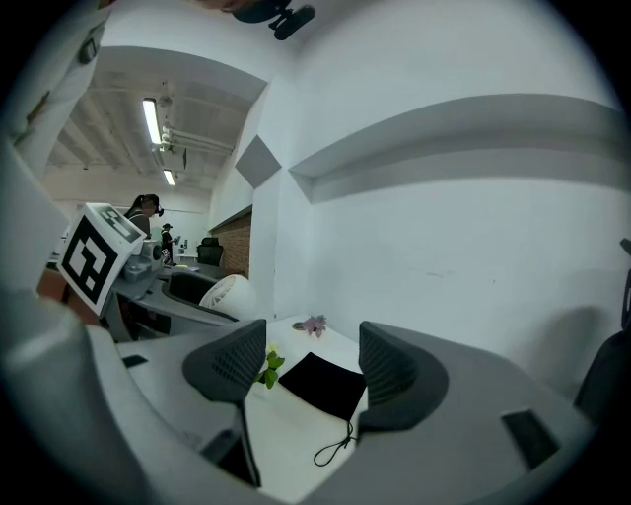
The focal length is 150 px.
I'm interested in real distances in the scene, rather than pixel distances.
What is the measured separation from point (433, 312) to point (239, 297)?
0.51m

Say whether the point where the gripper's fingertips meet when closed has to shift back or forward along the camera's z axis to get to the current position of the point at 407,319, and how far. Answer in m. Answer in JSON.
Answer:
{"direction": "forward", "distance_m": 0.309}

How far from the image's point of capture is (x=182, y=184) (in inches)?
150.25

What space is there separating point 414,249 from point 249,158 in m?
0.90

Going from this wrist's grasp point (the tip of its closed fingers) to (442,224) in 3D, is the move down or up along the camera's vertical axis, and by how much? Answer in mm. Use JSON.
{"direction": "up", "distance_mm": 126}

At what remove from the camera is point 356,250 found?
22.66 inches

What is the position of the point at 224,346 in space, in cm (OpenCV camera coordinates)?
(-3.9, 4.2, 5.1)

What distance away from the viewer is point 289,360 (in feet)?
1.26

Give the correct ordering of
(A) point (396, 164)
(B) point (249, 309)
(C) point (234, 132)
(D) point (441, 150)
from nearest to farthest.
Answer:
(B) point (249, 309)
(D) point (441, 150)
(A) point (396, 164)
(C) point (234, 132)

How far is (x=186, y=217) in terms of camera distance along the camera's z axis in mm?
4126

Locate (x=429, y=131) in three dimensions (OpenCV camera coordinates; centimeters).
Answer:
(34.7, -35.9, 31.8)

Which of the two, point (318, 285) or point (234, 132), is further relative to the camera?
point (234, 132)

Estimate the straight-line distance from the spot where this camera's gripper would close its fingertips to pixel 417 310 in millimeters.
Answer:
459

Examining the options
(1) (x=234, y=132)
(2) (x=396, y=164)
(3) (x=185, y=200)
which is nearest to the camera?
(2) (x=396, y=164)

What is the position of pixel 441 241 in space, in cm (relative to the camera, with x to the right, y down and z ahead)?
(36.7, -2.3, 36.2)

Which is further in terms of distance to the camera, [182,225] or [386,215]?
[182,225]

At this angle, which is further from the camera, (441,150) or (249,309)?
(441,150)

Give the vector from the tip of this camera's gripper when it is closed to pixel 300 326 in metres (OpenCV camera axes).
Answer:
(-0.060, 0.279, 0.485)

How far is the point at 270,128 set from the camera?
60.3cm

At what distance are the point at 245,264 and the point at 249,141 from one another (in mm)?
1384

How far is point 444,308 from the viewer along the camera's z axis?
13.43 inches

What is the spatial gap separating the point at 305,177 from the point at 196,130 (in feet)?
9.57

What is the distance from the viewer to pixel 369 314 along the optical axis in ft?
1.70

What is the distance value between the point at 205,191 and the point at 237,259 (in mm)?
4305

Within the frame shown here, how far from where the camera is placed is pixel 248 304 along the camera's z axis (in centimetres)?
14.7

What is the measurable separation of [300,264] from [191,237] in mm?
5458

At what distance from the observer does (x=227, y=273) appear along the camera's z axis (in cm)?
148.0
